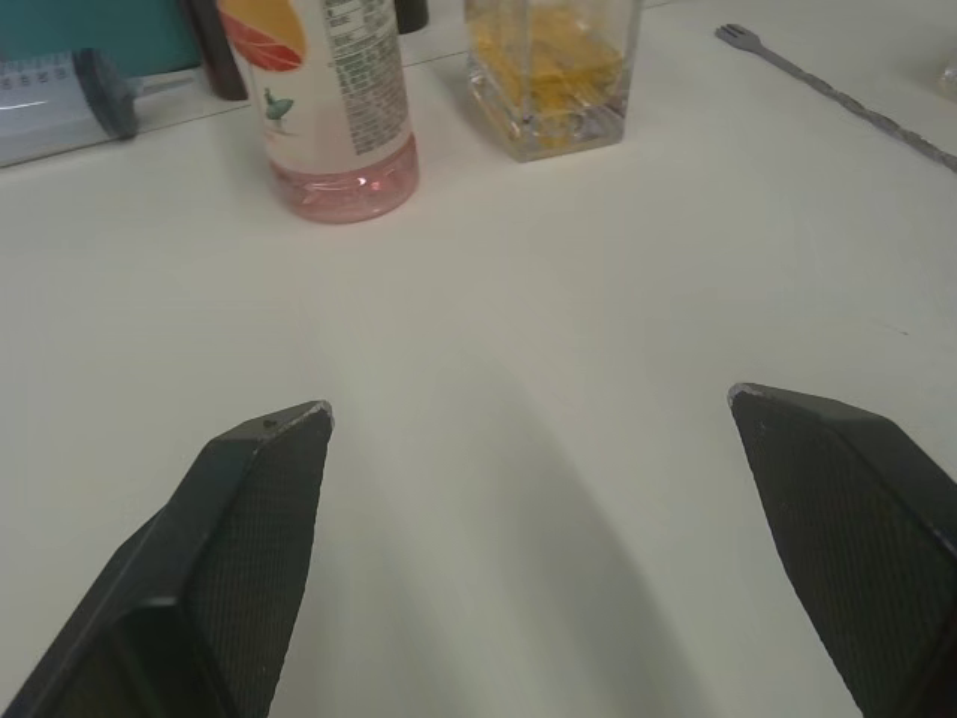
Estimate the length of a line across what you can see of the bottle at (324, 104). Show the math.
Real size ≈ 5.3 cm
Opposite edges: (260, 115), (404, 92)
Apparent size = √((404 - 260)² + (115 - 92)²) = 146 px
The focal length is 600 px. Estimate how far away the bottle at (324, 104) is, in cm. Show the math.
Distance = focal length × real size / apparent size = 600 × 5.3 / 146 = 21.8 cm
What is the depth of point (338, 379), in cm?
18.9
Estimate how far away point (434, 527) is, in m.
0.154
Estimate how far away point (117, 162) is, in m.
0.285
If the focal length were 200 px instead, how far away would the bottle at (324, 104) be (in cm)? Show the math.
Distance = focal length × real size / apparent size = 200 × 5.3 / 146 = 7.3 cm
